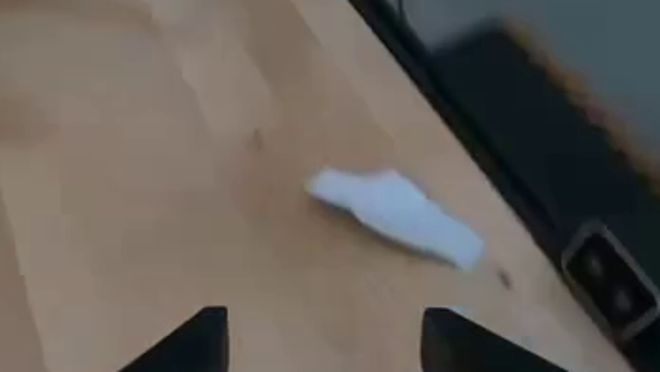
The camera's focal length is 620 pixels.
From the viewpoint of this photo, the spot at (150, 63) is 39.2 cm away.
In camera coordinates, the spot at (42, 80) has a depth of 39.2 cm.
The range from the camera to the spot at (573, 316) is 28.8 cm.
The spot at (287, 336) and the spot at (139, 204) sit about 11.6 cm from each other.
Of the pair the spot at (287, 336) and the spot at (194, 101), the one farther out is the spot at (194, 101).
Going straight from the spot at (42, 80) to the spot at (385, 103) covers 22.3 cm.
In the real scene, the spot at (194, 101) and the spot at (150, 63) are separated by 4.7 cm, point to point.
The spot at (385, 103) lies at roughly 36.1 cm from the camera.
